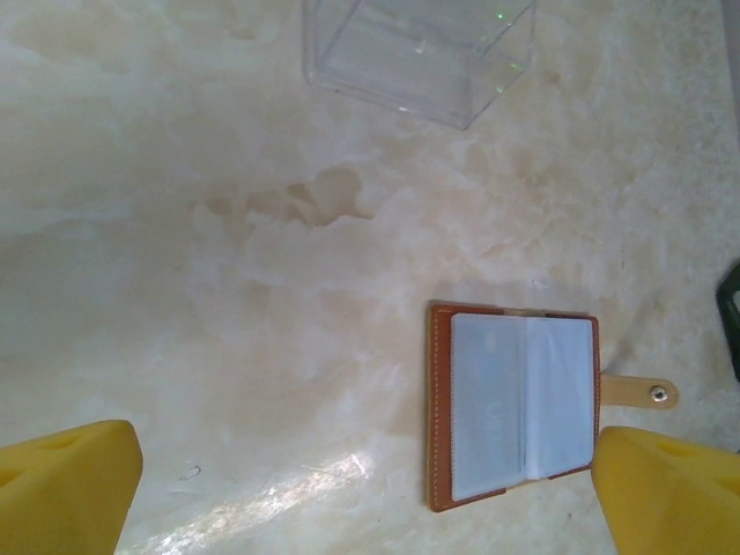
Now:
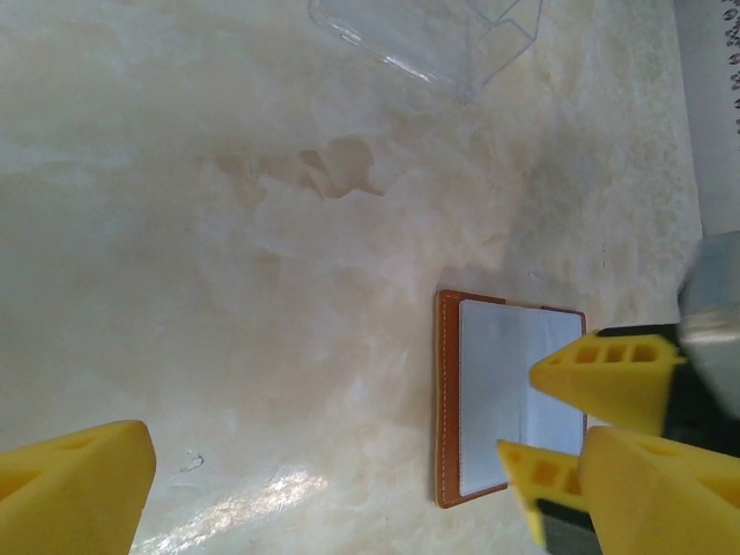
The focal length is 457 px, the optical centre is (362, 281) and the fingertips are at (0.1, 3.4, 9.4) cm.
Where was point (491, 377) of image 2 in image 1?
[487, 387]
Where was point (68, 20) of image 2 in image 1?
[71, 95]
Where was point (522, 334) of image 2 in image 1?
[521, 343]
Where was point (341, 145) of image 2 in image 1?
[328, 175]
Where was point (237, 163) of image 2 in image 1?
[226, 204]
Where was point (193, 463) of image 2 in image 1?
[191, 472]
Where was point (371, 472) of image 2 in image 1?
[362, 478]
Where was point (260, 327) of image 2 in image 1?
[250, 350]
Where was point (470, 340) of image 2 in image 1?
[462, 352]
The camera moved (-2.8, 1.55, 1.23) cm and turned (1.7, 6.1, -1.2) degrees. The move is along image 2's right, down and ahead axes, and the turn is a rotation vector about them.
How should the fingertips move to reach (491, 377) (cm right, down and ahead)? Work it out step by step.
In image 1: (487, 387)
Lens distortion: small
Without the rotation = (487, 387) rotated by (-1.7, -6.1, 1.2) degrees = (434, 401)
Disparity in x = 434 - 491 = -57 px
Pixels from centre = 434 - 362 = 72 px
Depth = (focal length * move right - pixels from centre * move ahead) / disparity = (457 * (-2.8) - 72 * 1.23) / (-57) = (-1279.6 - 88.56) / (-57) = -1368.16 / (-57) = 24.0 cm
Right of the camera = (x - centre x) * depth / focal length = (491 - 362) * 24.0 / 457 = 6.8 cm
Down from the camera = (y - centre y) * depth / focal length = (377 - 281) * 24.0 / 457 = 5.0 cm
Offset = (right, down, depth) - fingertips = (6.8, 5.0, 24.0) - (0.1, 3.4, 9.4) = (6.7, 1.6, 14.6) cm
Between the fingers? no
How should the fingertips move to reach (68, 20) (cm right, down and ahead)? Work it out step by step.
In image 1: (71, 95)
Lens distortion: small
Without the rotation = (71, 95) rotated by (-1.7, -6.1, 1.2) degrees = (6, 90)
Disparity in y = 90 - 20 = 70 px
Pixels from centre = 90 - 281 = -191 px
Depth = (focal length * move down - pixels from centre * move ahead) / disparity = (457 * 1.55 - (-191) * 1.23) / 70 = (708.35 - (-234.93)) / 70 = 943.28 / 70 = 13.5 cm
Right of the camera = (x - centre x) * depth / focal length = (68 - 362) * 13.5 / 457 = -8.7 cm
Down from the camera = (y - centre y) * depth / focal length = (20 - 281) * 13.5 / 457 = -7.7 cm
Offset = (right, down, depth) - fingertips = (-8.7, -7.7, 13.5) - (0.1, 3.4, 9.4) = (-8.8, -11.1, 4.1) cm
Between the fingers? no
